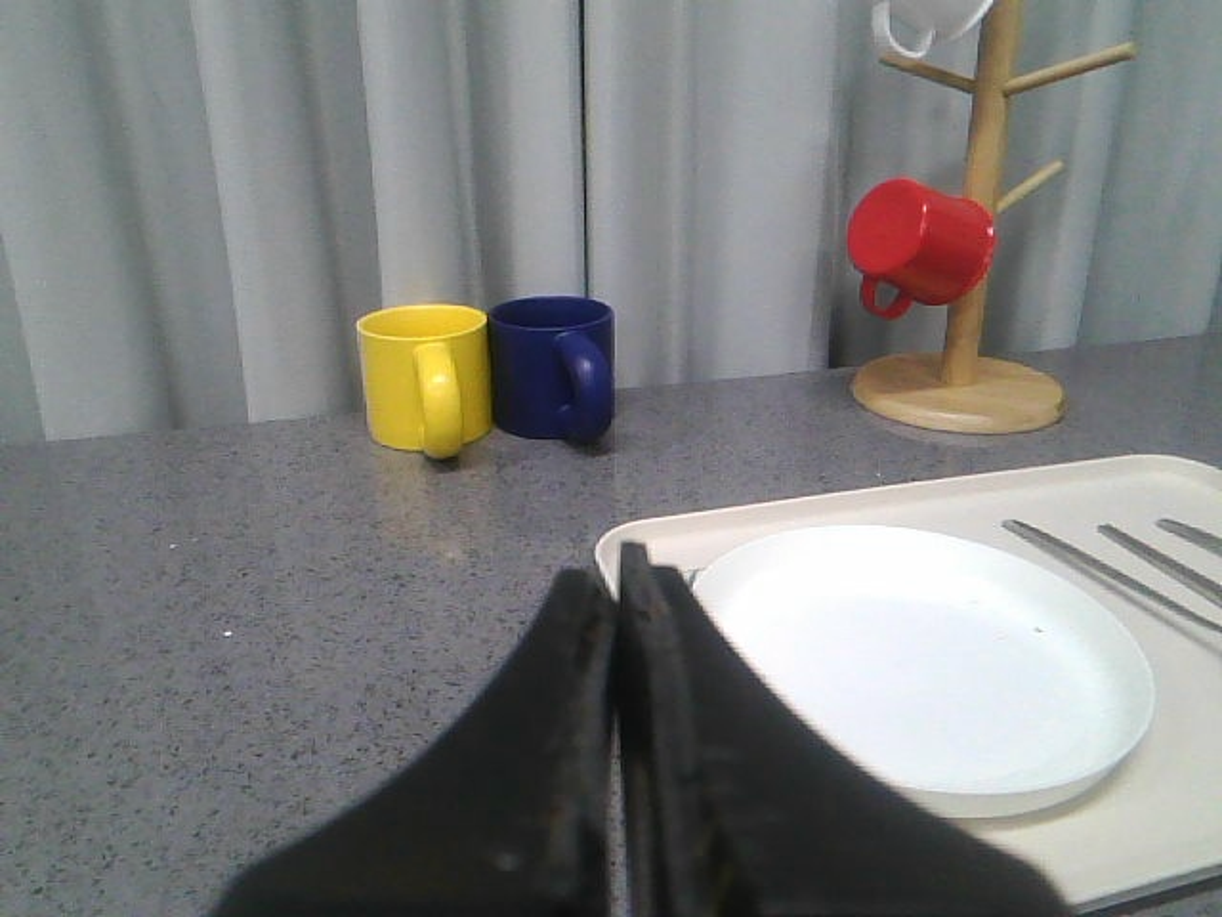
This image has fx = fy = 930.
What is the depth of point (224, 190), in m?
0.629
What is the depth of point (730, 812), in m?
0.065
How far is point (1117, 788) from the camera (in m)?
0.338
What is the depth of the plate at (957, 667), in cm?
39.6
